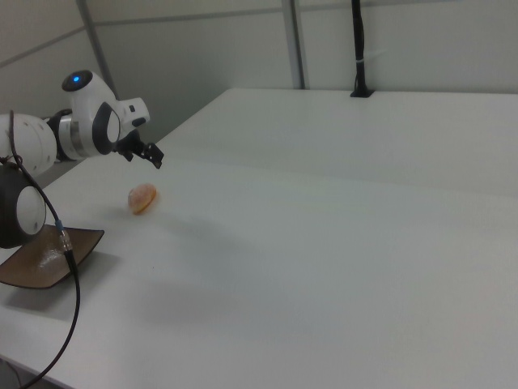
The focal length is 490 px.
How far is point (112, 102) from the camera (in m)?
1.090
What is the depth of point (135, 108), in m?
1.166
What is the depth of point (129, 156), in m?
1.341
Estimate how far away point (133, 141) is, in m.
1.211
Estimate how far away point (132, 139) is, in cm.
120.4
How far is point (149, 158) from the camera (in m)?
1.271
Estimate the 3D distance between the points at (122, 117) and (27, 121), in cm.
34.5
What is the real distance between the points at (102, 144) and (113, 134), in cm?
4.0
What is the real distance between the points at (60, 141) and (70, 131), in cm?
3.2
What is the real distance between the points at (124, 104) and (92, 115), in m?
0.153
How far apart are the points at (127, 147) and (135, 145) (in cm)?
2.2
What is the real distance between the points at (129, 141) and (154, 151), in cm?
7.3
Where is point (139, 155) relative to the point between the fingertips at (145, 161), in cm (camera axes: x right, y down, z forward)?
0.5, -1.1, -8.3
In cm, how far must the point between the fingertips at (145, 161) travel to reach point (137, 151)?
8.5
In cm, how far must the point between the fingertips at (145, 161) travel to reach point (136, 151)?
8.9
